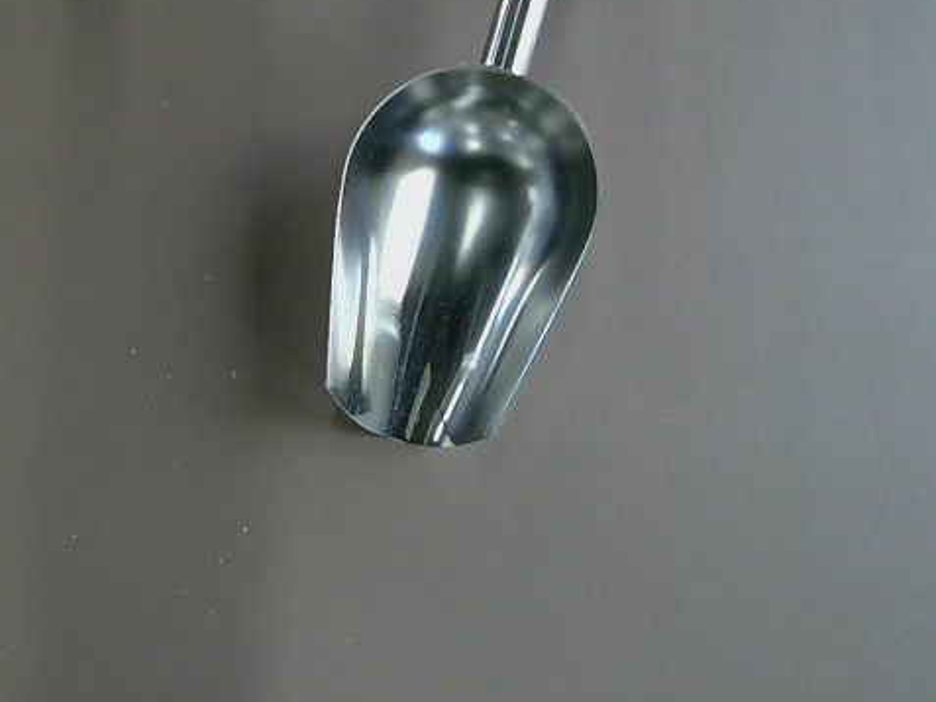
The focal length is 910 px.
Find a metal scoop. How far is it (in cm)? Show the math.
Location: (468, 195)
Opposite edges: (356, 139), (595, 174)
Span in the image = sqrt((595 - 356)^2 + (174 - 139)^2) = 242 px
Real span: about 9.1 cm
Depth = focal length * real span / span in the image = 910 * 9.1 / 242 = 34.2 cm
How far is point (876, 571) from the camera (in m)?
0.362
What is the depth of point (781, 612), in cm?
36.2
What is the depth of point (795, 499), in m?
0.366
